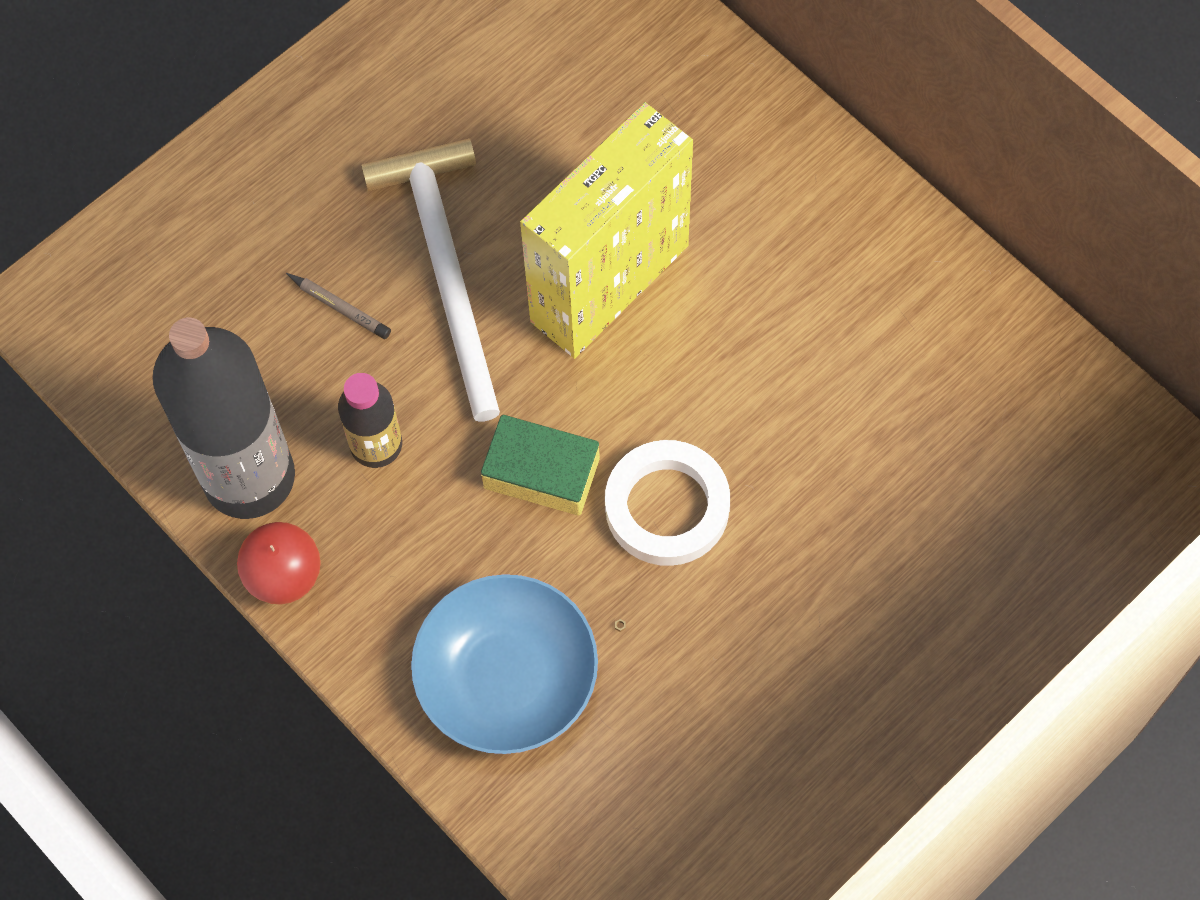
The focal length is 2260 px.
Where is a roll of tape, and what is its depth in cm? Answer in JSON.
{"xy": [676, 461], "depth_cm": 210.0}
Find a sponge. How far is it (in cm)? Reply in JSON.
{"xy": [540, 464], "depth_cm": 208.1}
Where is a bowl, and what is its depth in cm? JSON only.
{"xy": [504, 664], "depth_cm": 204.7}
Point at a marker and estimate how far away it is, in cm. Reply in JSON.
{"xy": [342, 306], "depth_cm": 217.7}
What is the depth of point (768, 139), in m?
2.254
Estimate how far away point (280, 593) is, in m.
2.029
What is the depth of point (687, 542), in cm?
206.8
